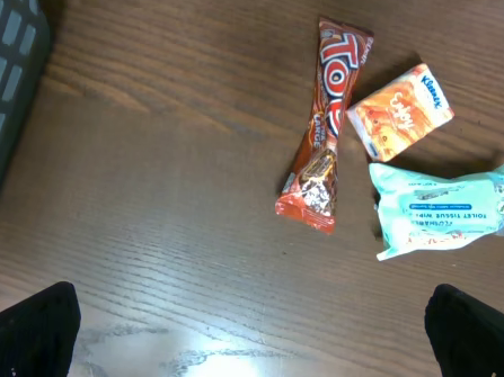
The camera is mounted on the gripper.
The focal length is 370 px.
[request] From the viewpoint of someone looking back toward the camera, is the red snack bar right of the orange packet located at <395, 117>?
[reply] yes
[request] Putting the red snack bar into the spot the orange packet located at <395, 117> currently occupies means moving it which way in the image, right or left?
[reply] right
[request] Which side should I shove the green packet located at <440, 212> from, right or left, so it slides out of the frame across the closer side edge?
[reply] left
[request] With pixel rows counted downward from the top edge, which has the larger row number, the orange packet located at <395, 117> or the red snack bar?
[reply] the red snack bar
